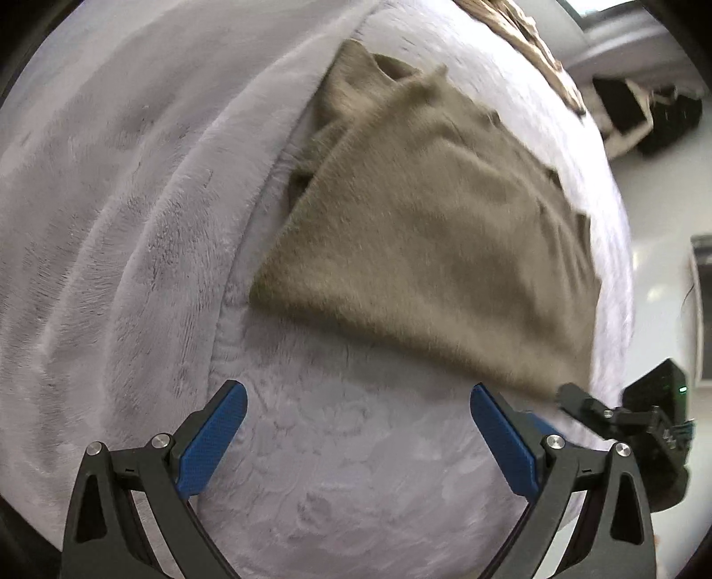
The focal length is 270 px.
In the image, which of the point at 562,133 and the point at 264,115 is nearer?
the point at 264,115

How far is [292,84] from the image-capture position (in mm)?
171

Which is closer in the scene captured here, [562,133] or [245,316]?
[245,316]

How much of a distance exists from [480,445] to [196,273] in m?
0.298

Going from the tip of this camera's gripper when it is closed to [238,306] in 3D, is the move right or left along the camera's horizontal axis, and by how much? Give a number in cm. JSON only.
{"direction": "left", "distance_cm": 7.3}

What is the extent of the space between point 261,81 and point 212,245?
0.479 ft

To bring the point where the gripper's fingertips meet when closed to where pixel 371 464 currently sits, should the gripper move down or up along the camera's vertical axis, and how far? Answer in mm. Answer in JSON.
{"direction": "down", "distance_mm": 93}

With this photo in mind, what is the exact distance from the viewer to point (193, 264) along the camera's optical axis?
0.468 feet

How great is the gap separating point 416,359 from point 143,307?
0.201 metres

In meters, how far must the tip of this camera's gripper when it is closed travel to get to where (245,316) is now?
0.079

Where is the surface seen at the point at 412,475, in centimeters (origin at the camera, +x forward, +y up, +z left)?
(20.3, -15.3, -4.8)

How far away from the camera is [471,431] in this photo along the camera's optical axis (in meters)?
0.236

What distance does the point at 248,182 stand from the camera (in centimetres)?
15.8

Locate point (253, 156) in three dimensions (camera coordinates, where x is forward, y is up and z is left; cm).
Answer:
(16.0, 9.9, 7.2)

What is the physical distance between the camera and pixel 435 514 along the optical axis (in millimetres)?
208

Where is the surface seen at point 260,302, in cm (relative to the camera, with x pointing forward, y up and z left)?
(16.0, -0.1, 6.0)

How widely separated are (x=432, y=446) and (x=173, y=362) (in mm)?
216

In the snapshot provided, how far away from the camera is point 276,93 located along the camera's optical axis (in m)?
0.165

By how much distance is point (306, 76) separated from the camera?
17.6 centimetres

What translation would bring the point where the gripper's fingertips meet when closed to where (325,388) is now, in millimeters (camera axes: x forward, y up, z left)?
(51, -25, 22)

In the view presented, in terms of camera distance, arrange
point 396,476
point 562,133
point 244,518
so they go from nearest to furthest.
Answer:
point 244,518 → point 396,476 → point 562,133

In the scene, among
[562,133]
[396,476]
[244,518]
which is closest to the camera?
[244,518]

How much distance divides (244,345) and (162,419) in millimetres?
76

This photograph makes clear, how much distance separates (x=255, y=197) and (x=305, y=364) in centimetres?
11.5

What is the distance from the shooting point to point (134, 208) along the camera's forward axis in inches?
4.84

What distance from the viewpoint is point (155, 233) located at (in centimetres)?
13.0

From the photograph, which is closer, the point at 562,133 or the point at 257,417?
the point at 257,417
